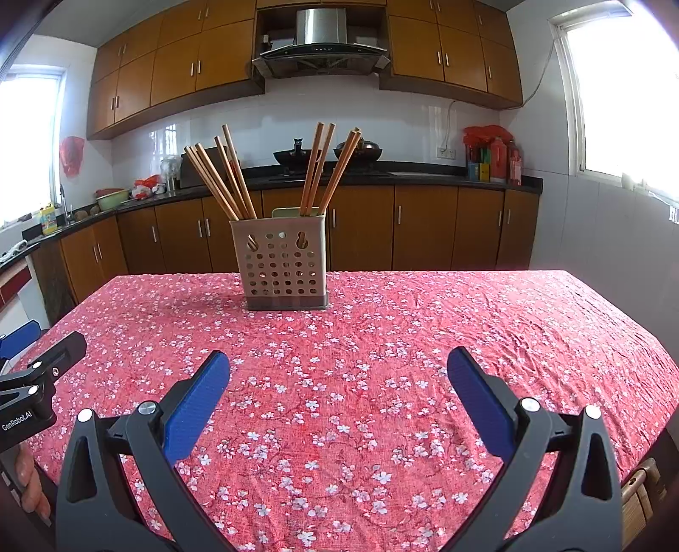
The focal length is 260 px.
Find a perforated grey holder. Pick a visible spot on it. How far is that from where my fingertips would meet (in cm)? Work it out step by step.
Where the fingertips would meet: at (341, 348), depth ≈ 12.9 cm
Perforated grey holder: at (284, 273), depth ≈ 37.0 cm
Forward = object depth − fingertip depth = 37.0 − 12.9 = 24.1 cm
Right of the fingertips ≈ -7.9 cm
Down from the fingertips ≈ -4.0 cm
Straight-line distance = √(forward² + right² + down²) = √(24.1² + (-7.9)² + (-4.0)²) = 25.7 cm
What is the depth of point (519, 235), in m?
1.568
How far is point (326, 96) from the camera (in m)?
1.653
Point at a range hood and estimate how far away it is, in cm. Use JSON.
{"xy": [321, 50], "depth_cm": 116.4}
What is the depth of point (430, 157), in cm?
187.1
